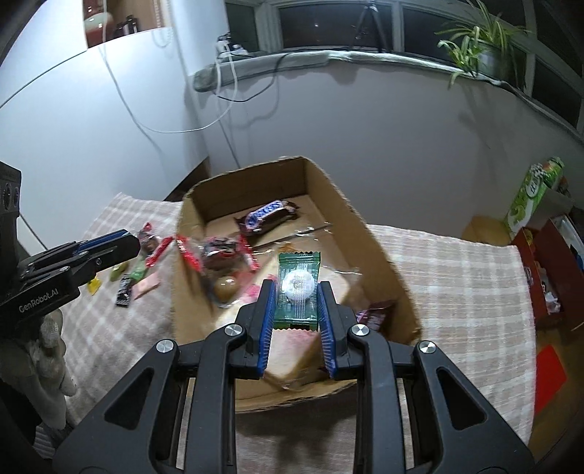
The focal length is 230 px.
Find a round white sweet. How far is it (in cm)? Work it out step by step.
Position in the image: (299, 283)
Endpoints: (286, 295), (311, 274)
Size in pixels = √((311 − 286)² + (295 − 274)²) = 33 px
Physical size ≈ 1.9 cm
Distance = focal length × physical size ÷ size in pixels = 230 × 1.9 ÷ 33 = 13.2 cm
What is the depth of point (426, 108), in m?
0.431
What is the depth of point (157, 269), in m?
0.263
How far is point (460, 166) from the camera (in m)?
0.496
